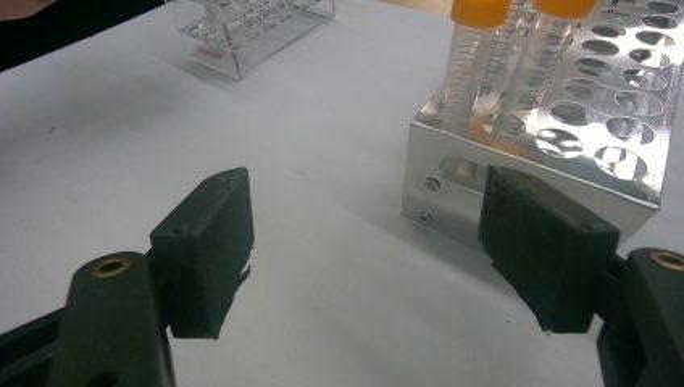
<question>Work out how far point <239, 295> is from the camera's viewpoint. I need it in mm.</question>
<answer>193 millimetres</answer>
<question>For this photo, is point <633, 54> or point <441, 36> closer to the camera?</question>
<answer>point <633, 54></answer>
<question>Which is the closer of the two, point <283, 260> or point <179, 255>?</question>
<answer>point <179, 255></answer>
<question>I need the actual distance from point <441, 36> to point <179, 255>, not the on-screen one. I need it in mm.</question>
<answer>376 millimetres</answer>
